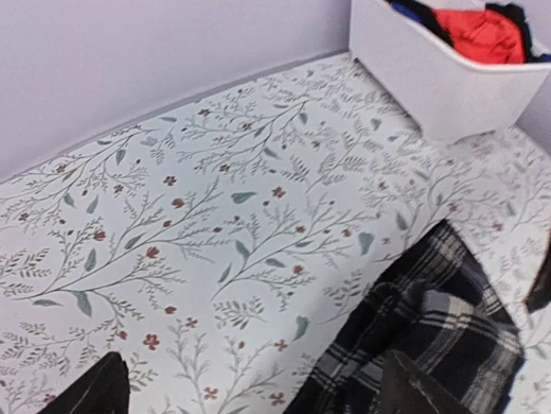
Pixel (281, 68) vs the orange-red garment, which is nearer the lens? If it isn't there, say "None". the orange-red garment
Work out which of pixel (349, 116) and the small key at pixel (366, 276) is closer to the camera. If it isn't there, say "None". None
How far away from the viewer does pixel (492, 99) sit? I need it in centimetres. 45.6 cm
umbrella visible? no
